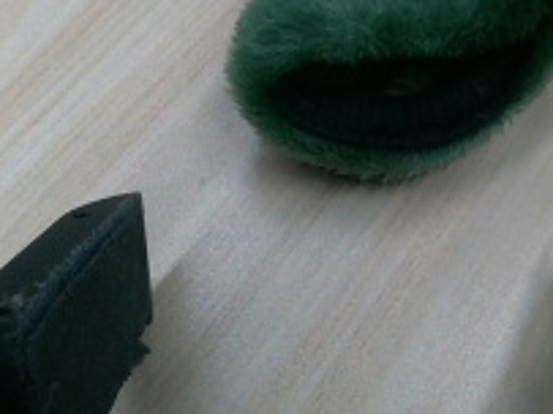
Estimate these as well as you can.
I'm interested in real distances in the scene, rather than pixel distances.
[INFO] distance pixel (287,121) to pixel (224,251): 2.7 centimetres
[INFO] pixel (66,12) compared to pixel (287,121), nearer: pixel (287,121)
[INFO] camera-to-pixel (355,194) distance: 11.4 centimetres
[INFO] distance camera to pixel (478,374): 9.7 centimetres
[INFO] pixel (224,251) camera depth: 11.0 centimetres
[INFO] pixel (374,219) depth value: 11.1 centimetres
